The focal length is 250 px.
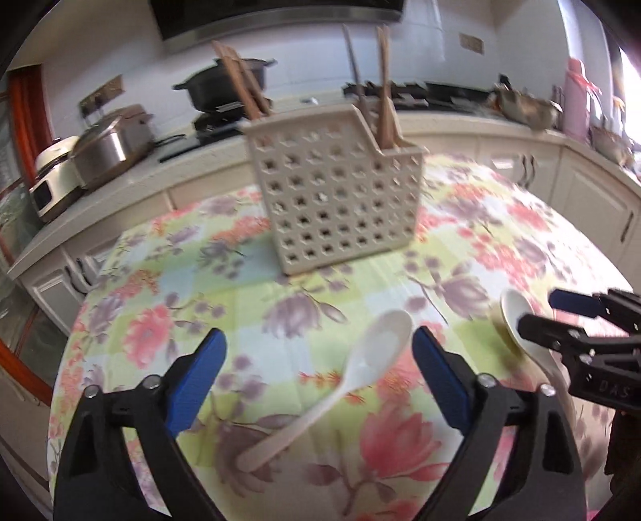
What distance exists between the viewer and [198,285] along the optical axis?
0.254 m

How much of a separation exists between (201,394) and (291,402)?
0.302 feet

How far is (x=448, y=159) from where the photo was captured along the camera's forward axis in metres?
0.466

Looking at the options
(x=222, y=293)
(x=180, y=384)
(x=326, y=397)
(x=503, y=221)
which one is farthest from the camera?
(x=503, y=221)

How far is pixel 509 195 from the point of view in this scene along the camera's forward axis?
32.8 cm

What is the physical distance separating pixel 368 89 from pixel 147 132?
719 mm

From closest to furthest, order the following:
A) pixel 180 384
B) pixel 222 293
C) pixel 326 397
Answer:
1. pixel 180 384
2. pixel 326 397
3. pixel 222 293

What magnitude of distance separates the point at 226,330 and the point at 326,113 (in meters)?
0.193

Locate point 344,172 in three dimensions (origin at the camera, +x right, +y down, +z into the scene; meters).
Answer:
(0.019, -0.072, 0.186)

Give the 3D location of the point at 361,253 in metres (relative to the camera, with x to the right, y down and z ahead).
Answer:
(0.041, -0.010, 0.245)

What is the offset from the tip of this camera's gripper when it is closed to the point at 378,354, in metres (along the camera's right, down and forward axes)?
(0.043, 0.030, 0.036)

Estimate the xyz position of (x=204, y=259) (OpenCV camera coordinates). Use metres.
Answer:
(-0.146, -0.006, 0.290)

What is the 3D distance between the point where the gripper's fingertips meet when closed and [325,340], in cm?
6.2

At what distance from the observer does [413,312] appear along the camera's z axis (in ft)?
0.635

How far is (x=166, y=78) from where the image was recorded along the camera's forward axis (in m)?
0.617

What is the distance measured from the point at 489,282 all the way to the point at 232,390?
24.8 cm

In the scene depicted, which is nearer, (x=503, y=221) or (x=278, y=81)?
(x=503, y=221)

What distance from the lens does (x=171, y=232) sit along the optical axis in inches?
14.40

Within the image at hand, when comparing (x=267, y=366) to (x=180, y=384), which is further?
(x=267, y=366)

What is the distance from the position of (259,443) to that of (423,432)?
0.350ft

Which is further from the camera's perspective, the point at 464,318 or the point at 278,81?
the point at 278,81

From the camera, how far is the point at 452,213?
11.71 inches

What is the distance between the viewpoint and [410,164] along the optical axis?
0.192 meters

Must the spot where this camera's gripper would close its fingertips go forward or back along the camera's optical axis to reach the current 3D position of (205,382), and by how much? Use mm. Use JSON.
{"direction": "back", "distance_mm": 50}

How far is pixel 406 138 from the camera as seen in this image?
44.8 cm

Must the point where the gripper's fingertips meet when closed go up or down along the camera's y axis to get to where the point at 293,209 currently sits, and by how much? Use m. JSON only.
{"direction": "up", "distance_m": 0.079}
